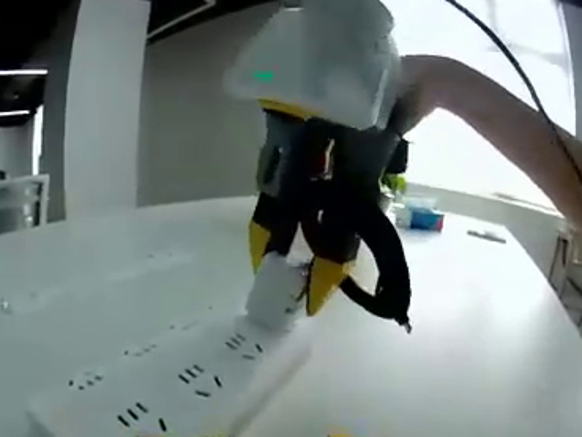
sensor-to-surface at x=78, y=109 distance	1.95 m
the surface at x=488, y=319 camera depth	0.34 m
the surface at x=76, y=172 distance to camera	2.01 m
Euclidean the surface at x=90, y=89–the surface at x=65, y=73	0.25 m
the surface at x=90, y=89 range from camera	2.01 m
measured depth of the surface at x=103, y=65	2.06 m
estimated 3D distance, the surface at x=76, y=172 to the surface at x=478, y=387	2.51 m
